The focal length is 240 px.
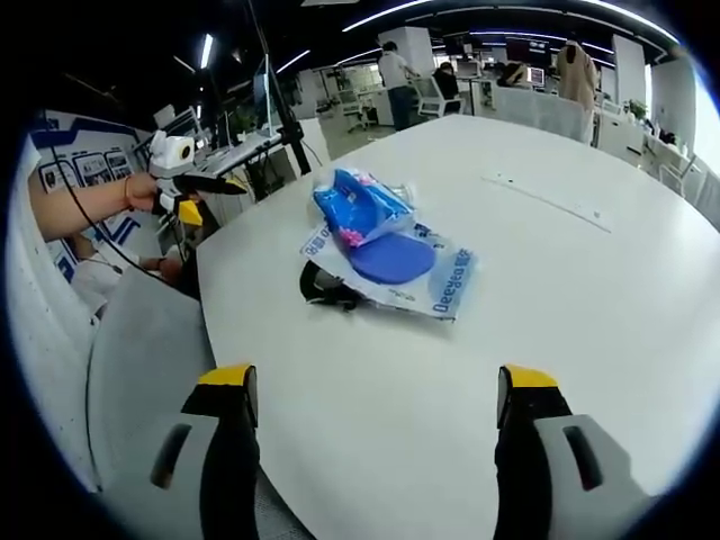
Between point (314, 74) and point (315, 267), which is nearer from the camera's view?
point (315, 267)

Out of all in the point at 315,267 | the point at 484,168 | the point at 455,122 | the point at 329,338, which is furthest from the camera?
the point at 455,122

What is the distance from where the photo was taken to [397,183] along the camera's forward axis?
486 mm

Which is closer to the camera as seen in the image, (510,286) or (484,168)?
(510,286)

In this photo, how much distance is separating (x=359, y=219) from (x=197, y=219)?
0.284 metres

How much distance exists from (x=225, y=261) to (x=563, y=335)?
0.571m

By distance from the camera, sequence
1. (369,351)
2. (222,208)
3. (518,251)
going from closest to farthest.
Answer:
(369,351) → (518,251) → (222,208)

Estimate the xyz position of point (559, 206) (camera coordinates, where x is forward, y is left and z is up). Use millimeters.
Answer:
(328, -346, 104)

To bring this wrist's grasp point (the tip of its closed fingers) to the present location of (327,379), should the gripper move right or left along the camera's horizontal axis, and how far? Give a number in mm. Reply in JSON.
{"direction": "left", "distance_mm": 57}

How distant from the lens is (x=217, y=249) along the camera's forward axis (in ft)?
1.559

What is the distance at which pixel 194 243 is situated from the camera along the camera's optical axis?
176.4 centimetres

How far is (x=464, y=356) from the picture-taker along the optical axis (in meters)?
0.208

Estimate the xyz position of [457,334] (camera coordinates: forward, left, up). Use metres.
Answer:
(0.226, -0.088, -0.074)

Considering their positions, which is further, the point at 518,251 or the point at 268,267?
the point at 268,267

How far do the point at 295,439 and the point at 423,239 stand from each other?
280 mm

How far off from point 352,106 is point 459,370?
4925 mm

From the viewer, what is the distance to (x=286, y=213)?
1.663ft

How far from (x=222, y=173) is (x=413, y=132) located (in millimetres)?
667

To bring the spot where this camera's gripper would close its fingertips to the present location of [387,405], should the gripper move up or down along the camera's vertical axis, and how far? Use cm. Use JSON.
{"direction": "down", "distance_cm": 7.6}

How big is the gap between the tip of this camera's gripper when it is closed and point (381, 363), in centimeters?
10.6

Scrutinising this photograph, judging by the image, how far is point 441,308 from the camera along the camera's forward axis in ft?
0.739

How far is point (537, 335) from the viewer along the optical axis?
197mm

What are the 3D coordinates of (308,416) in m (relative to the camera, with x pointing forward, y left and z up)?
(0.193, 0.063, -0.152)

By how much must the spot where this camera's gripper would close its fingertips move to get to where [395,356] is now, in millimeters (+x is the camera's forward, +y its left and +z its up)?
(98, -12, -39)

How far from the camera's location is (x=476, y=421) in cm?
15.9

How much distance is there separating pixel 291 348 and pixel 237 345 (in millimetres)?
90

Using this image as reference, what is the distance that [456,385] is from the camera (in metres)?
0.189
